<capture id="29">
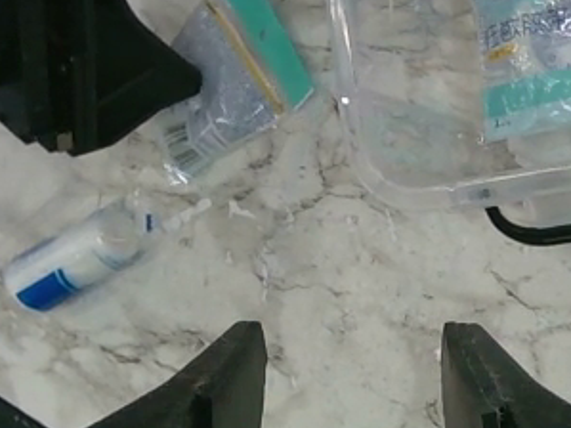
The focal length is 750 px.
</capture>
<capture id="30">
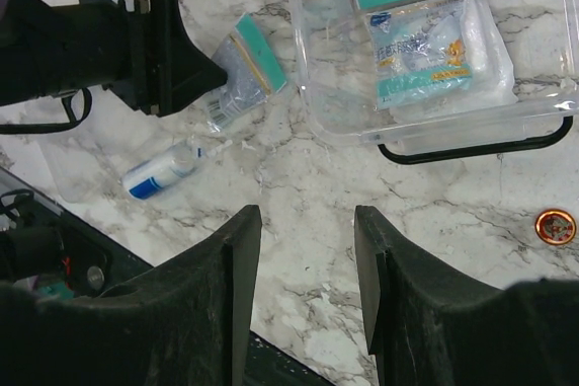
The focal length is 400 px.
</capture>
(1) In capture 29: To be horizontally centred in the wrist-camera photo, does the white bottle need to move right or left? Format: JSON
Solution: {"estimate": "right"}
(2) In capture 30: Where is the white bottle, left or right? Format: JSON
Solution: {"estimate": "left"}
